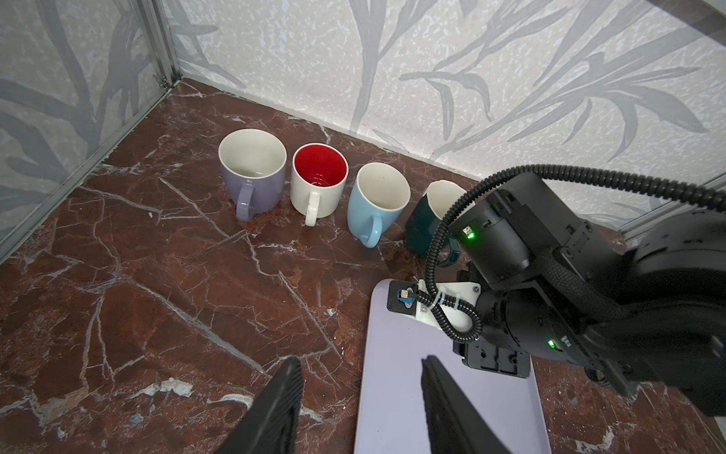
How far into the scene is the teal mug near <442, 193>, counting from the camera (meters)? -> 0.391
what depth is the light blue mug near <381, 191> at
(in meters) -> 0.413
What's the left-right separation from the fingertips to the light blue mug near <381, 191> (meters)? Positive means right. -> +0.037
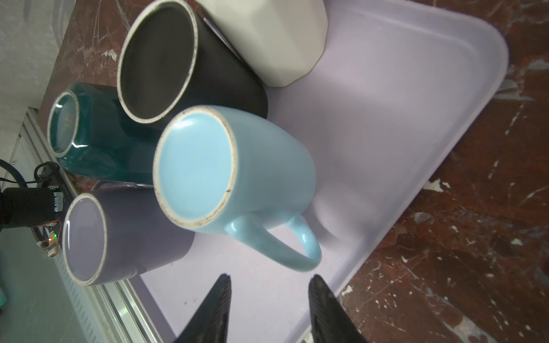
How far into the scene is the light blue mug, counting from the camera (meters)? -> 0.085
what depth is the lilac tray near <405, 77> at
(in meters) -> 0.148
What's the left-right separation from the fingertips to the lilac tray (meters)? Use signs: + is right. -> +0.108
